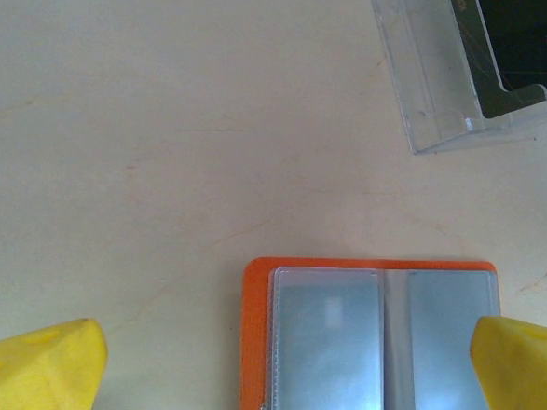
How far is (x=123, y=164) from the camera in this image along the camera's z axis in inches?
5.67

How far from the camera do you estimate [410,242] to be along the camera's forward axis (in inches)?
7.08

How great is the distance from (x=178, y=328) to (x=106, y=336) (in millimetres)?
25

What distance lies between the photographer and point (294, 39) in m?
0.18

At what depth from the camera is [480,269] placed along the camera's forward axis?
187mm

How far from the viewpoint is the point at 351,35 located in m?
0.19

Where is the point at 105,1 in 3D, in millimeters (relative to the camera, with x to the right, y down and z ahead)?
(-70, -85, 151)

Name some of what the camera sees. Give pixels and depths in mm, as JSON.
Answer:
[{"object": "card holder", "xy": [374, 342], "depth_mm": 143}]

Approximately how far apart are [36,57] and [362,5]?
6.17 inches

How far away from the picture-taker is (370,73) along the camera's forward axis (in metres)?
0.19

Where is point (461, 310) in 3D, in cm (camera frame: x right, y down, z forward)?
(9.1, 5.1, 17.4)

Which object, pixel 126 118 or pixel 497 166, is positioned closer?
pixel 126 118

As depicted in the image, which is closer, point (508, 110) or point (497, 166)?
point (508, 110)

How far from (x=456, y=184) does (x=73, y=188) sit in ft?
0.60

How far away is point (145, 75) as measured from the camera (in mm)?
152

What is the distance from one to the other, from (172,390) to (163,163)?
8.7cm

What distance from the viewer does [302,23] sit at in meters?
0.18

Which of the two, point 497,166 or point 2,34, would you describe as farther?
point 497,166
